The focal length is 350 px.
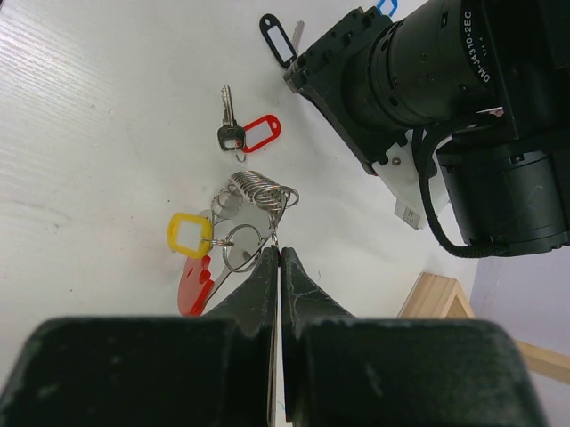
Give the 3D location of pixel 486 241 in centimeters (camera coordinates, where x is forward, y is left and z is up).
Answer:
(16.4, -9.6, -1.3)

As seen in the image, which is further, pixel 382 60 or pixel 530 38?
pixel 382 60

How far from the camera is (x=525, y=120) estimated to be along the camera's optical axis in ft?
0.450

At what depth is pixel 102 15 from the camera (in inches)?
8.72

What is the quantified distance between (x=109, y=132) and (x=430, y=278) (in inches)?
16.98

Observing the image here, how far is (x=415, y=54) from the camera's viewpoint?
0.508 ft

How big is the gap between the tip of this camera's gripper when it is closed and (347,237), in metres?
0.251

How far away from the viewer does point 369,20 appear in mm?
224

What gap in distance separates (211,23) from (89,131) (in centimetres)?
12.6

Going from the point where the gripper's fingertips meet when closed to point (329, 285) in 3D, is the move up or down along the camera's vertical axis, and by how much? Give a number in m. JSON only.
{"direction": "down", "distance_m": 0.060}

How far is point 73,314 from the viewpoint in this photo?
0.738 ft

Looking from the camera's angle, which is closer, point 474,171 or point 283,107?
point 474,171

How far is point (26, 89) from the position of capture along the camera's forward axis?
0.200 m

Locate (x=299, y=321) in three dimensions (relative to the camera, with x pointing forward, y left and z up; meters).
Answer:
(0.073, -0.003, -0.023)

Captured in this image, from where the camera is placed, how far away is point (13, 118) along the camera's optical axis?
198mm

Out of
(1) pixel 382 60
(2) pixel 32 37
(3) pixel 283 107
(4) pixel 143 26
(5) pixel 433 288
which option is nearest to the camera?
(1) pixel 382 60

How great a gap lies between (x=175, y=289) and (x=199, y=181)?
0.086 m

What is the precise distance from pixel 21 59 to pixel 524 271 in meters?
0.708

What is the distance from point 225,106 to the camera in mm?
280

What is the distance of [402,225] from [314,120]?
199 millimetres

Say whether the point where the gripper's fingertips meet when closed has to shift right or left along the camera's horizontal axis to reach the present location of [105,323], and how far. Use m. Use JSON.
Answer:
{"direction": "left", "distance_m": 0.016}

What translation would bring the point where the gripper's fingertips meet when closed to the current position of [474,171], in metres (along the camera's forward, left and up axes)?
(0.005, -0.087, 0.036)

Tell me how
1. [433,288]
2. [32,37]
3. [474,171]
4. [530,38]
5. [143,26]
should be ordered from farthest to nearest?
[433,288] > [143,26] > [32,37] > [474,171] > [530,38]

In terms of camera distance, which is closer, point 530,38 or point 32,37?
point 530,38

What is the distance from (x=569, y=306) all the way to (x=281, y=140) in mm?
534

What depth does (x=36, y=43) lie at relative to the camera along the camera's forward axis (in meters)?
0.202

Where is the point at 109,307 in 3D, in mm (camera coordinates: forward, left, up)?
(238, 121, -64)
